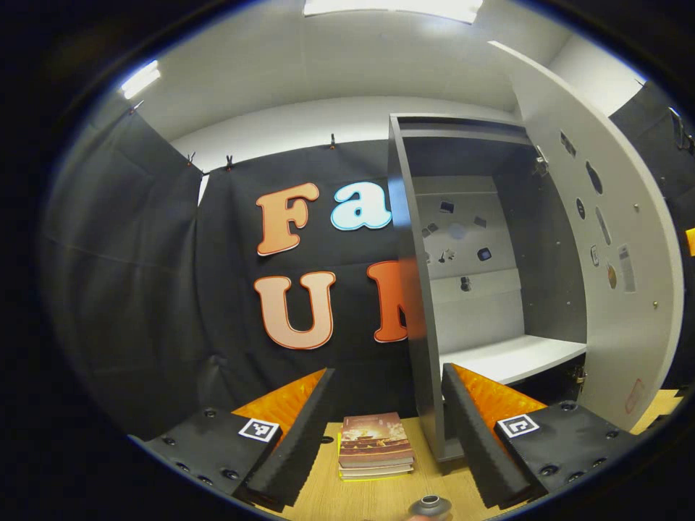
From where this photo was taken, how far away is the white shelf at x=510, y=357?
(1) 38.0 centimetres
(2) 62.9 centimetres
Answer: (1)
Need to know how much deeper point x=200, y=179 is than the cabinet at x=423, y=289.
(1) 32.9 centimetres
(2) 66.9 centimetres
Answer: (2)
Report the depth value at point x=239, y=298.
(1) 8.3 centimetres
(2) 38.5 centimetres
(3) 17.8 centimetres
(4) 83.1 centimetres
Answer: (4)
Checking: how far is point x=229, y=200 from my camera right now?
(1) 94.5 centimetres
(2) 160.1 centimetres
Answer: (1)
quick check: point x=550, y=356 or point x=468, y=229 closer to cam?
(1) point x=550, y=356
(2) point x=468, y=229
Answer: (1)
Tell me how far it is between point x=515, y=396 and the cabinet at x=423, y=289.
(1) 6.3 centimetres
(2) 26.5 centimetres
(3) 12.9 centimetres
(4) 3.1 centimetres
Answer: (2)
For the log: distance between the white shelf at x=510, y=357 and point x=200, y=179?
(1) 248.9 centimetres
(2) 94.9 centimetres
(3) 153.7 centimetres
Answer: (3)
Report the depth value at point x=260, y=380.
(1) 117.7 centimetres
(2) 78.4 centimetres
(3) 52.2 centimetres
(4) 34.8 centimetres
Answer: (2)
